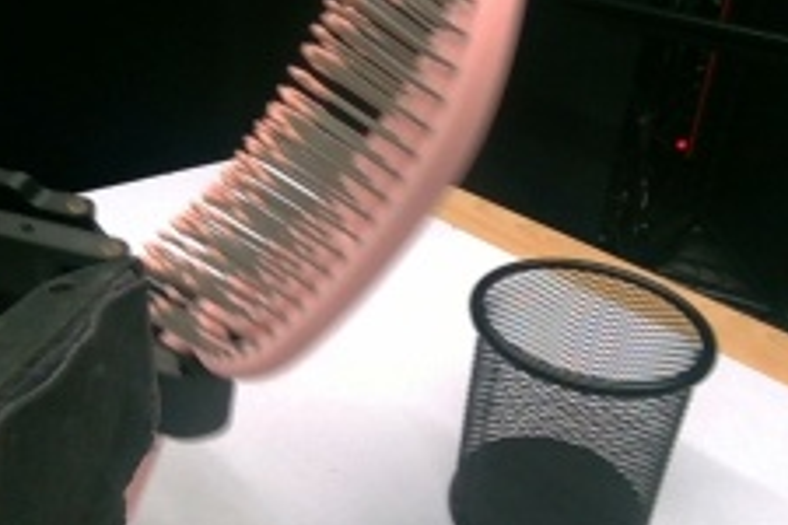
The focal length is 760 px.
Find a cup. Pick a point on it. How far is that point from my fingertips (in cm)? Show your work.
Where the fingertips would meet: at (475, 286), depth ≈ 11.2 cm
Cup: at (579, 414), depth ≈ 25.2 cm
Forward = object depth - fingertip depth = 25.2 - 11.2 = 14.0 cm
Right of the fingertips ≈ 4.6 cm
Down from the fingertips ≈ 5.1 cm
Total distance = √(forward² + right² + down²) = √(14.0² + 4.6² + 5.1²) = 15.6 cm
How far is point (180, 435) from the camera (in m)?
0.19
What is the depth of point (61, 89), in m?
1.19
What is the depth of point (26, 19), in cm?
111.6
